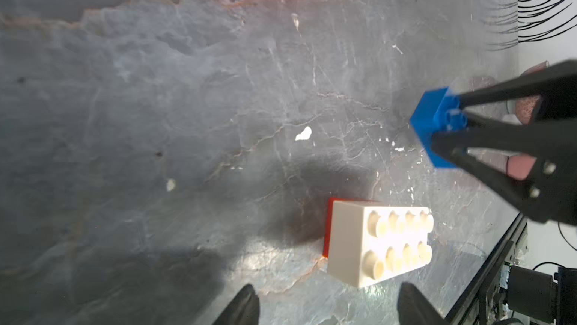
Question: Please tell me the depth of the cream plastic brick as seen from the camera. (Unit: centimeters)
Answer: Approx. 10.9 cm

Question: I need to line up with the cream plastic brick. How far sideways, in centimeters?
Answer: Right: 2.3 cm

